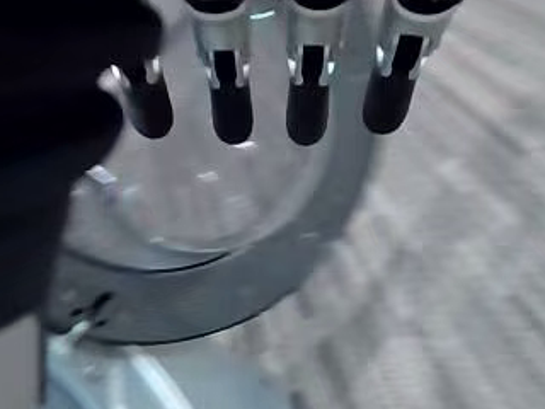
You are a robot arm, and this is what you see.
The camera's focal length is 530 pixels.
For this photo, is the point at (399, 207) or the point at (522, 370) closer to the camera? Return JSON. -> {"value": "point at (522, 370)"}
Now determine: the point at (46, 152) or the point at (498, 372), which is farther from the camera? Return JSON. -> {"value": "point at (498, 372)"}
Guess how far the point at (375, 343) is from the lens. I need it in metres. Return JSON. -> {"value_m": 0.722}
Determine whether the point at (496, 314) or the point at (324, 299) is closer to the camera. Return JSON. -> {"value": "point at (496, 314)"}
Can you estimate how far the point at (522, 370) is from the point at (324, 299) in metres? Return JSON. -> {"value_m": 0.340}
How far does the point at (375, 343) sit from the point at (399, 207) in metres? Return JSON. -> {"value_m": 0.229}
